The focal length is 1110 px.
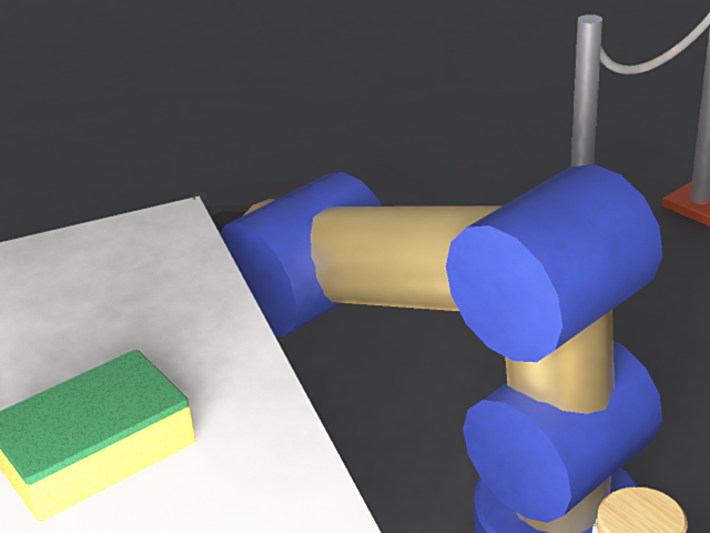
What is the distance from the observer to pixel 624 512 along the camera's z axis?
2.561ft

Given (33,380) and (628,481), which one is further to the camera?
(628,481)

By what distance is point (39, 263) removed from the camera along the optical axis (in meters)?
0.868

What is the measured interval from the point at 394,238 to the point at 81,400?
1.004 ft

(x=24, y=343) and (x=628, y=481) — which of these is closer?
(x=24, y=343)

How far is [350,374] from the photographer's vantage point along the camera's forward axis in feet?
3.811

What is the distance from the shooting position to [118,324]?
0.793m

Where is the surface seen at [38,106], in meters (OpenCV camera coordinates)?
(-0.507, -0.257, 1.784)

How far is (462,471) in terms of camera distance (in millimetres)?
1032

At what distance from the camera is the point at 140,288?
2.724 feet

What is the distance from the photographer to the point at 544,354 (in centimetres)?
79.1

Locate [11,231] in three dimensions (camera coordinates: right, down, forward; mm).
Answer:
(-449, -46, 1455)

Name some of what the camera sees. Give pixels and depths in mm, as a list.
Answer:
- sponge (91, 433): 642 mm

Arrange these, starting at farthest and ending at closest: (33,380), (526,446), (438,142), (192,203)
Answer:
1. (438,142)
2. (192,203)
3. (526,446)
4. (33,380)

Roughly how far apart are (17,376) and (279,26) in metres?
1.362

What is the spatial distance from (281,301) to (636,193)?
1.016ft

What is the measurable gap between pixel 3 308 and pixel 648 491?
486mm

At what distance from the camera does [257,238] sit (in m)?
0.930
